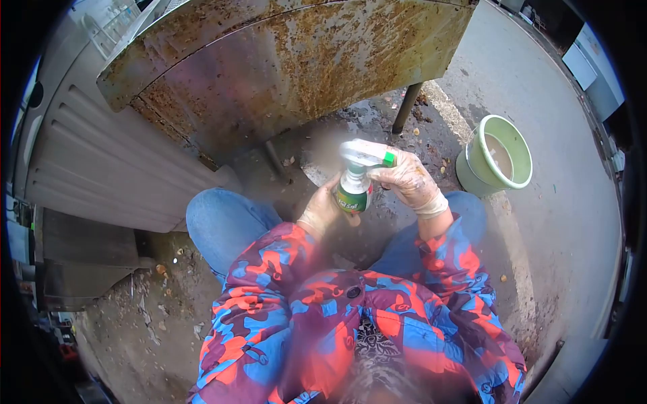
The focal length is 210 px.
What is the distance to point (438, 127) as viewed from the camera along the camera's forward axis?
3.009ft

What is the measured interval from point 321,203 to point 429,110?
0.916m

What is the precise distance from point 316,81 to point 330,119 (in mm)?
639

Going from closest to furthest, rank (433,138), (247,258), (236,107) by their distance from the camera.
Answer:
(236,107), (247,258), (433,138)

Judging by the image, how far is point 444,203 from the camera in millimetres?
281

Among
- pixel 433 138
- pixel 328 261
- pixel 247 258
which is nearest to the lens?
pixel 247 258

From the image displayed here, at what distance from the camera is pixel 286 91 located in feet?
1.151

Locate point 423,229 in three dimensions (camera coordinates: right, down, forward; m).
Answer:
(0.170, 0.049, 0.319)

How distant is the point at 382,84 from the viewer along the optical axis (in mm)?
458

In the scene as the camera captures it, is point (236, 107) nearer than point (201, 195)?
Yes

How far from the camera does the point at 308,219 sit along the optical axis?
42.7cm

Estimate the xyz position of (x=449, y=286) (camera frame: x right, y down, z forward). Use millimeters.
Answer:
(221, 151, 289)

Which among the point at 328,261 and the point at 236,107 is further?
the point at 328,261

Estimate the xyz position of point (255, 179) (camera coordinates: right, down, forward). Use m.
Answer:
(-0.306, -0.096, 0.895)

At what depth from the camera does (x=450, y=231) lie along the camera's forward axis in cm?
27.6

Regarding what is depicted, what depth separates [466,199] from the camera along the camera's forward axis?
40.3 cm

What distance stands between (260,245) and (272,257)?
0.043m

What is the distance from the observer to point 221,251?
363 millimetres

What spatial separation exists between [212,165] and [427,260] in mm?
494

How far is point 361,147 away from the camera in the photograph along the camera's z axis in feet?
0.964

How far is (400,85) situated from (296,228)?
47.8 cm

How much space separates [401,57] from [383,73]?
0.062 m

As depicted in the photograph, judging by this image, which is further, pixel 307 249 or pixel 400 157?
pixel 307 249
